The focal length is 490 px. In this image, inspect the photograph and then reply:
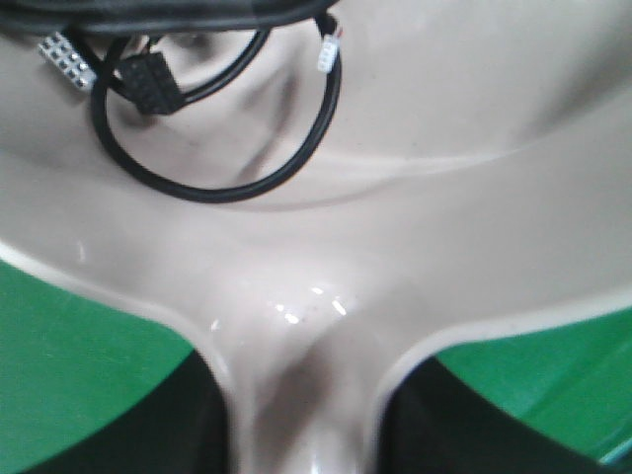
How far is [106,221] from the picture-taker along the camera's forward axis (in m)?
0.104

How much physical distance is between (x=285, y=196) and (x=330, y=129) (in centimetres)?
2.5

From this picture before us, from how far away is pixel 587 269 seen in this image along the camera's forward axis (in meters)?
0.088

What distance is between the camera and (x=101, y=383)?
23.6 centimetres

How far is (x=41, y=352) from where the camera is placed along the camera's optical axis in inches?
9.17

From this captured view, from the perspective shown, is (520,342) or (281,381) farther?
(520,342)

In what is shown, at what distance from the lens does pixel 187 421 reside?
71mm

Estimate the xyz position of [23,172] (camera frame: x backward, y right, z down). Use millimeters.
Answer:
(-102, -58, -9)

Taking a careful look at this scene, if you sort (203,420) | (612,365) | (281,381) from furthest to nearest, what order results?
(612,365), (281,381), (203,420)

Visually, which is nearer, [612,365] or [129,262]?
[129,262]

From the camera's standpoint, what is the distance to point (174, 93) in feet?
0.388

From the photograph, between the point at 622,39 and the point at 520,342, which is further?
the point at 520,342

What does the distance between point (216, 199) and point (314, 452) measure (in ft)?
0.203

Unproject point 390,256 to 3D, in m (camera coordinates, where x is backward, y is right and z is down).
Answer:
(-0.115, 0.020, 0.009)

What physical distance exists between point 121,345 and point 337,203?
13.9 centimetres

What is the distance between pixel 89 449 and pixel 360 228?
8.4cm

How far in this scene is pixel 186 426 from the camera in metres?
0.070

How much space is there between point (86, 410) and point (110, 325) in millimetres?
61

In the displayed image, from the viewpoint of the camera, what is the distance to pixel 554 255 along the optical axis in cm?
9.5

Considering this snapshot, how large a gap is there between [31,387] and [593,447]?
263 millimetres

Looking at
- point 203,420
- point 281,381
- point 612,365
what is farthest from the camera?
point 612,365

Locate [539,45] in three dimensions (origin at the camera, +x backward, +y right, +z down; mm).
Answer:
(-129, 62, -45)

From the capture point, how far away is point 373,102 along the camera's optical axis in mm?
140
